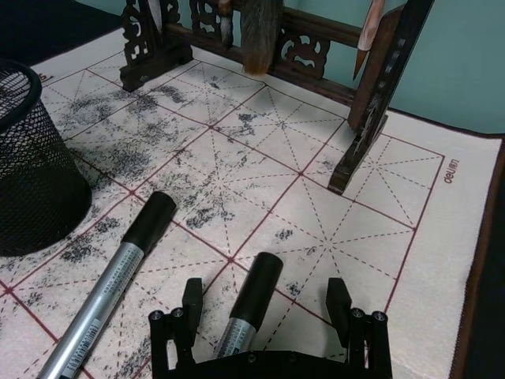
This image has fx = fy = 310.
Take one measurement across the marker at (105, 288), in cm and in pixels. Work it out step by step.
Actual size: about 1.6 cm
Edges: (96, 283), (119, 297)
Size in the image = sqrt((119 - 96)^2 + (297 - 283)^2) = 27 px
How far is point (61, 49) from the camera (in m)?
0.397
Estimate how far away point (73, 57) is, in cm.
38.6
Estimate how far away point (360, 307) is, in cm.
19.2
